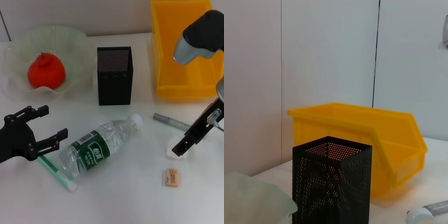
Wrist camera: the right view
Camera-wise, the pen holder at (332, 187) or point (380, 203), which is closer? the pen holder at (332, 187)
Which is the far one, point (406, 167) or point (245, 216)? point (406, 167)
Which of the two, point (302, 17) or point (285, 200), is further from the camera? point (302, 17)
Is point (317, 149) more in the foreground than point (447, 172)? Answer yes or no. yes
How far from point (447, 172) is the pen holder at (332, 187)? 34.1cm
